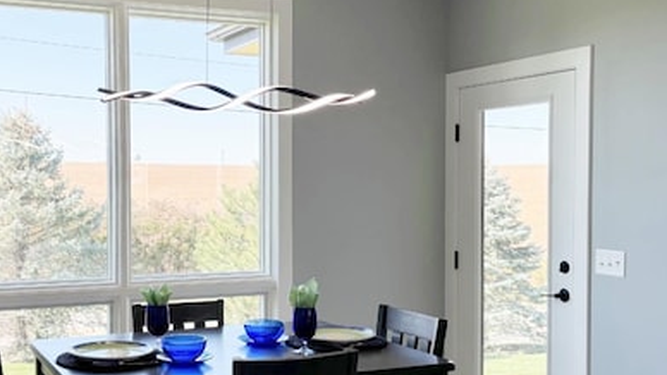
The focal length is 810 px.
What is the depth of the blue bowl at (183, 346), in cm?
269.9
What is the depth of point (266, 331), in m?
2.963
